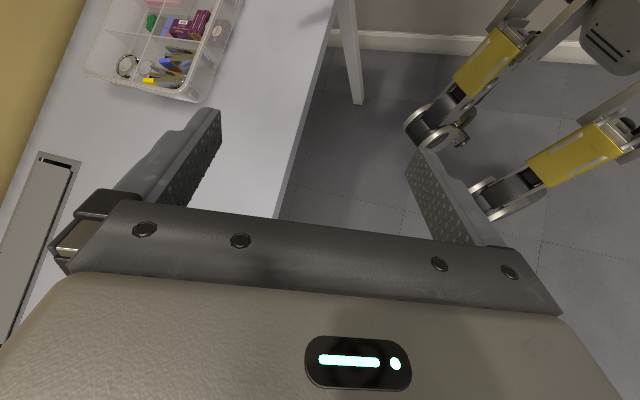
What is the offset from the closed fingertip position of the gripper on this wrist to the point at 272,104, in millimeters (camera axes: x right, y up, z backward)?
(-85, 138, -309)

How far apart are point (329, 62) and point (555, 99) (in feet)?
3.236

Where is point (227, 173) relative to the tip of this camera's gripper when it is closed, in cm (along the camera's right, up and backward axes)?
(-16.4, 1.4, -30.5)

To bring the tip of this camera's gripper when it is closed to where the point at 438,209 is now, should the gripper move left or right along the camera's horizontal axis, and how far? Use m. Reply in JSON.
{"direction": "right", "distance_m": 0.055}

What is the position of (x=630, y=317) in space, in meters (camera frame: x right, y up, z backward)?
(1.051, -0.398, -0.872)

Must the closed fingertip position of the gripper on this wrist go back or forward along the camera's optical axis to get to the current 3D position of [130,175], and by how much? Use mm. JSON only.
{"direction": "back", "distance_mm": 64}

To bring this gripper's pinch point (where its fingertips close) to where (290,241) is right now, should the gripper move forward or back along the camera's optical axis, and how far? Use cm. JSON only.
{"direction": "back", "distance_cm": 8.7}

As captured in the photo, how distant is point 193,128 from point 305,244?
8.6 centimetres

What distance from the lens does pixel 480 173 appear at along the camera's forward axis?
1057mm

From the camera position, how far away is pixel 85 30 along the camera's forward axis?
0.611 m

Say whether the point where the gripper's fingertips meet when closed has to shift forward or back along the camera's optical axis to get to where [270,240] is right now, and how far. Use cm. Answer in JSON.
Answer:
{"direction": "back", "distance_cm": 8.8}

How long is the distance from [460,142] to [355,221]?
51.3 centimetres

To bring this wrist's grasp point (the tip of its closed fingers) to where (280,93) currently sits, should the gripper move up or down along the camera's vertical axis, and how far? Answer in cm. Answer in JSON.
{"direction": "up", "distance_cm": 15.7}

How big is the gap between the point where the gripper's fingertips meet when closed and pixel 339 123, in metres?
1.141

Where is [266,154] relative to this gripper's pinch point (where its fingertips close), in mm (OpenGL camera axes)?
(-93, 46, -294)

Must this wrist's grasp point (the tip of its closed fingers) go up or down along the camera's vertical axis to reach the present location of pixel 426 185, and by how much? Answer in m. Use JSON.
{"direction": "down", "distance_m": 0.025}

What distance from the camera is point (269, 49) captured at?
1.578ft

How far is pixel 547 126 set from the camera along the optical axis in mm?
1032

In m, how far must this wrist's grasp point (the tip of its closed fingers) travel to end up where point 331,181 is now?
1.047

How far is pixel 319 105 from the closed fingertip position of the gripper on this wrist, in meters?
1.210
